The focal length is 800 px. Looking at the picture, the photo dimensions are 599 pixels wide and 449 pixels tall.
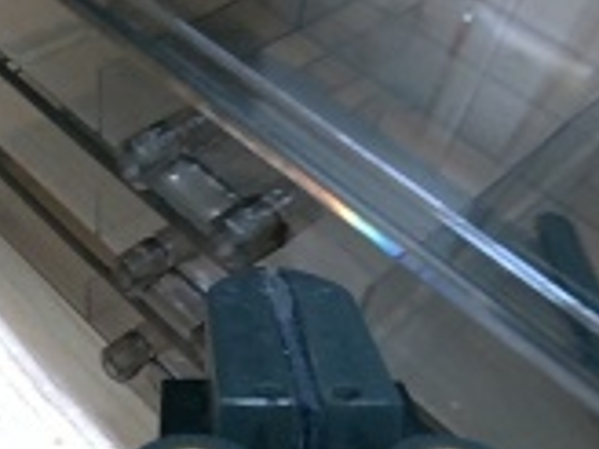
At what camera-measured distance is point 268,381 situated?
8.2cm

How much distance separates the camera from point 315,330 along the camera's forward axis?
9.2 cm

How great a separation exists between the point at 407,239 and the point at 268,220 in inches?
1.73

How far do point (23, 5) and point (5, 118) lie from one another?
1.57 inches

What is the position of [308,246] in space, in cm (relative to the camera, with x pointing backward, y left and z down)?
(-13.9, -0.1, 0.4)

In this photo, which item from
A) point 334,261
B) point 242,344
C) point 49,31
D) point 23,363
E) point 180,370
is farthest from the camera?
point 23,363

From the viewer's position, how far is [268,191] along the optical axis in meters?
0.139

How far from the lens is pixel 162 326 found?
185mm

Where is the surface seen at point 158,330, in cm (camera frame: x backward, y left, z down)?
(-18.8, 3.4, 2.6)

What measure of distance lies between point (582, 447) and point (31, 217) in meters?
0.163

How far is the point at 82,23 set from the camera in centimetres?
15.7

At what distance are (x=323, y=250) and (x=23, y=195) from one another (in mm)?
112

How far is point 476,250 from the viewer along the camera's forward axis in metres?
0.099

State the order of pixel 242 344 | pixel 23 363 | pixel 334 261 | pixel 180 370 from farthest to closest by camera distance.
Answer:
pixel 23 363
pixel 180 370
pixel 334 261
pixel 242 344

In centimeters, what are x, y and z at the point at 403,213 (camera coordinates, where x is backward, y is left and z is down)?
(-10.9, -1.4, -0.1)

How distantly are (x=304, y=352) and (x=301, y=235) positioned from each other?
0.169 ft

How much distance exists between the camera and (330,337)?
0.090 m

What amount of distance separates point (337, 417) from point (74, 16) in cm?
11.1

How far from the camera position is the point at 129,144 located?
153 millimetres

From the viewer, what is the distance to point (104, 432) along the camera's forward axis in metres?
0.202

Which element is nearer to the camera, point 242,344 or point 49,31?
point 242,344

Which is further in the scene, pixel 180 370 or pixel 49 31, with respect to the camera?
pixel 180 370
